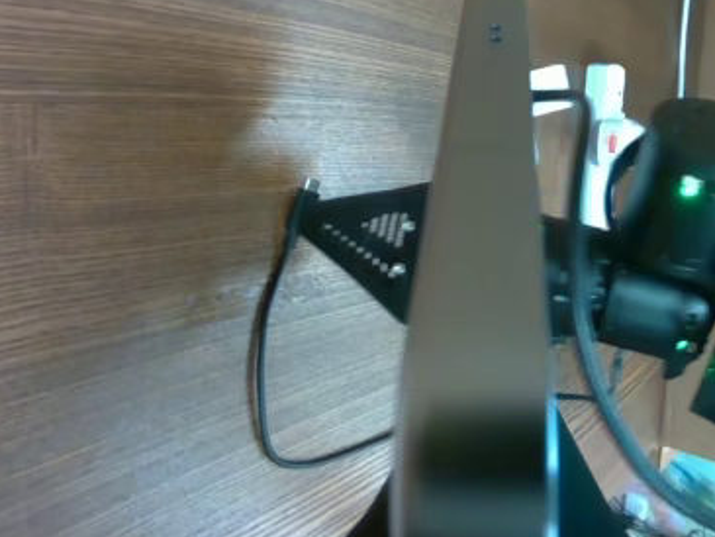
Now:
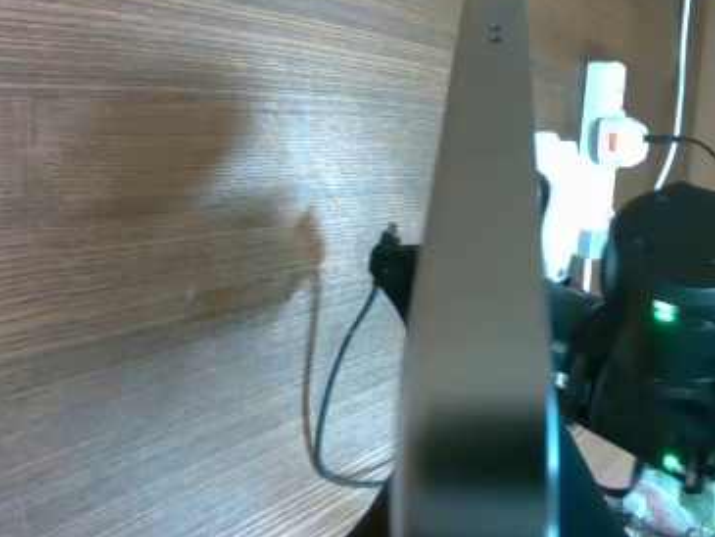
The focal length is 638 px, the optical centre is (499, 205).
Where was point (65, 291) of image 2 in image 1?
[66, 297]
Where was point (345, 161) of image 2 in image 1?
[345, 165]
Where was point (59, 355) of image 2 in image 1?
[60, 361]
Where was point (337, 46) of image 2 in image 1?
[337, 50]
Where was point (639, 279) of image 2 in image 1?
moved
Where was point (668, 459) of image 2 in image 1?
moved
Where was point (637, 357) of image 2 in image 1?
moved
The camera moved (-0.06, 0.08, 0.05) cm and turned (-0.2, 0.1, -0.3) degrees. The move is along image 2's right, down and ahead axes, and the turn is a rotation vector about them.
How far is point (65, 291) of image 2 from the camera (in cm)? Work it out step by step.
In image 1: (66, 297)
Lens distortion: small
Without the rotation = (66, 297) rotated by (0.2, -0.1, 0.3) degrees = (64, 293)
Disparity in y = 293 − 291 = 2 px, too small to triangulate
Depth by eye ≈ 26.1 cm
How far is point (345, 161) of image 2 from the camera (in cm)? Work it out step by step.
In image 1: (345, 165)
Lens distortion: small
Without the rotation = (345, 165) rotated by (0.2, -0.1, 0.3) degrees = (344, 162)
Disparity in x = 344 − 345 = -1 px, too small to triangulate
Depth by eye ≈ 38.4 cm
